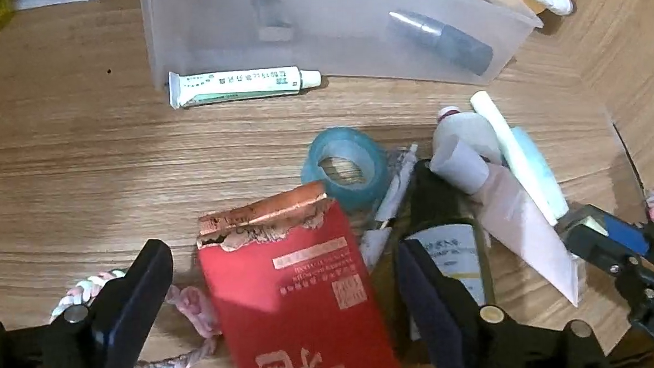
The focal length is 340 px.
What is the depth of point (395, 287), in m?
0.140
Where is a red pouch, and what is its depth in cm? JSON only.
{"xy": [303, 328], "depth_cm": 10.2}
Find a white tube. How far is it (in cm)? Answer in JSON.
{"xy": [198, 89], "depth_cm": 17.7}
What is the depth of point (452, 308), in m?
0.070
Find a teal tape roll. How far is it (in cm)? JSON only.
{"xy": [343, 142], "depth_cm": 16.5}
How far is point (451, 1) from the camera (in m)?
0.163
